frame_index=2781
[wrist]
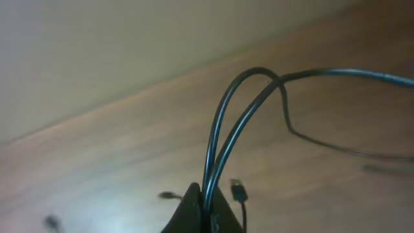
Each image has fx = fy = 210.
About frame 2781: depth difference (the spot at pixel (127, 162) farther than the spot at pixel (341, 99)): 76 mm
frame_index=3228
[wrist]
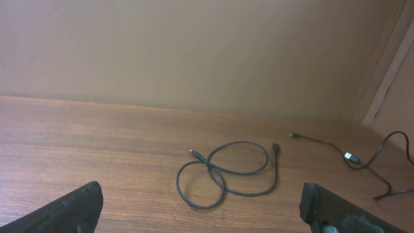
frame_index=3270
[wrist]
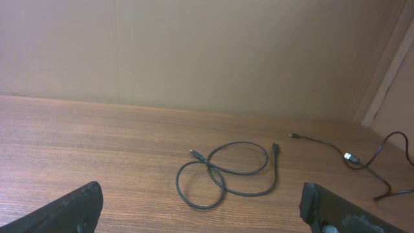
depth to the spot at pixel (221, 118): 603 mm
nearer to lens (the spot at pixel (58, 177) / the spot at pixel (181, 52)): the spot at pixel (58, 177)
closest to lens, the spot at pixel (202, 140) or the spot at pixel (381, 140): the spot at pixel (202, 140)
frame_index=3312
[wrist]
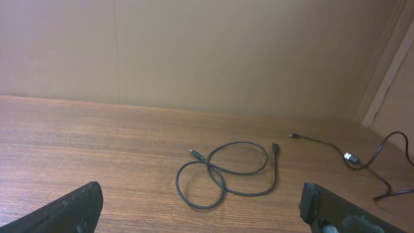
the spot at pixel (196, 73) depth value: 605 mm
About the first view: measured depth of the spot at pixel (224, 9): 491 mm
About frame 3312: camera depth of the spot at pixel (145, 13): 537 mm
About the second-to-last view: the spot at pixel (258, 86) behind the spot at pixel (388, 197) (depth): 249 mm
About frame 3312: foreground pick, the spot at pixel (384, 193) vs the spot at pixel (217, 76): the spot at pixel (384, 193)
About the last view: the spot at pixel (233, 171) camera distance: 399 mm
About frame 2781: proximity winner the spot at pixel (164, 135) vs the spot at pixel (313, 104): the spot at pixel (313, 104)
